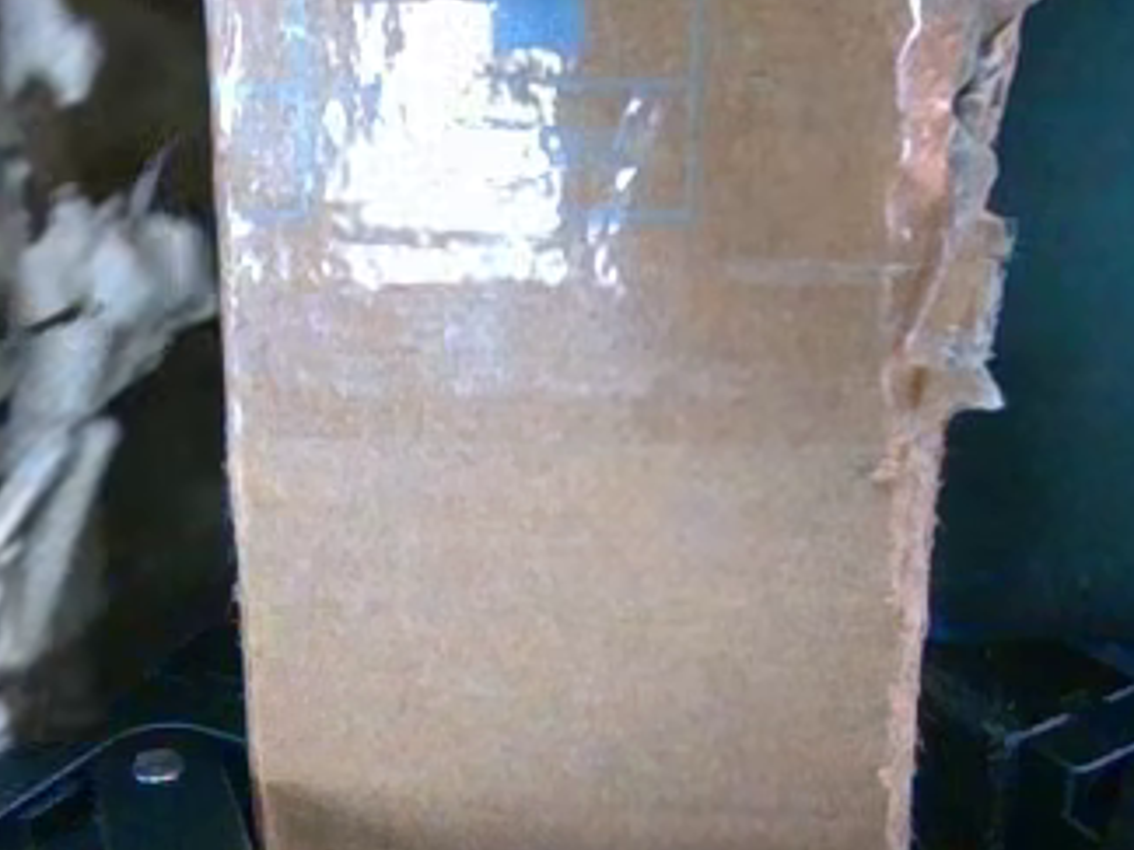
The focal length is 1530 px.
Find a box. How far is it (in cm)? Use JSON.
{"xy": [565, 550], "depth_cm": 11.5}
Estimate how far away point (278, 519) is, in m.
0.117
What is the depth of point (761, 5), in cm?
10.4
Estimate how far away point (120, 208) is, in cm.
13.7
